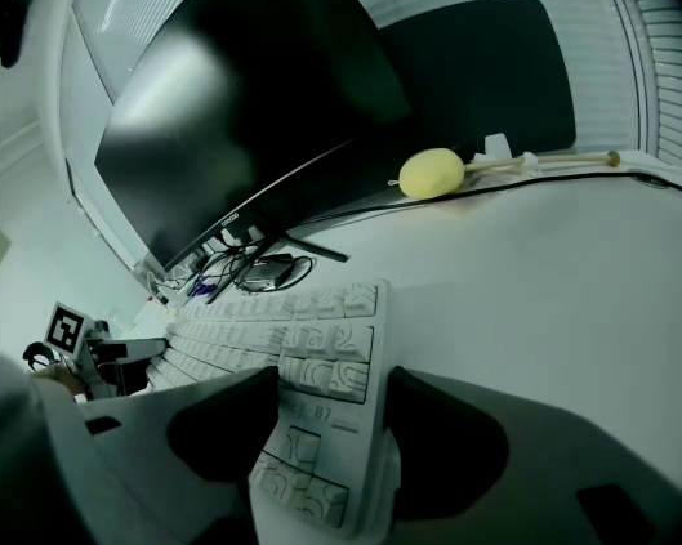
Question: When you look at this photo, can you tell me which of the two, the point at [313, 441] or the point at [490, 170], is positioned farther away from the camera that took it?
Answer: point at [490, 170]

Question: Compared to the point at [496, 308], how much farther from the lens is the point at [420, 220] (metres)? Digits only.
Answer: 0.120

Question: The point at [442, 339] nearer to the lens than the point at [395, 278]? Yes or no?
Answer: yes

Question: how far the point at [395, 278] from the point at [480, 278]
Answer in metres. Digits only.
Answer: 0.079

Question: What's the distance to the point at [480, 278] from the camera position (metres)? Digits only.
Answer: 0.149

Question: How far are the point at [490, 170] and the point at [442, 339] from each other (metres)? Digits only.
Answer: 0.290

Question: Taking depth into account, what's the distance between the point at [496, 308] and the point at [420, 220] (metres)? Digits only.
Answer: 0.154

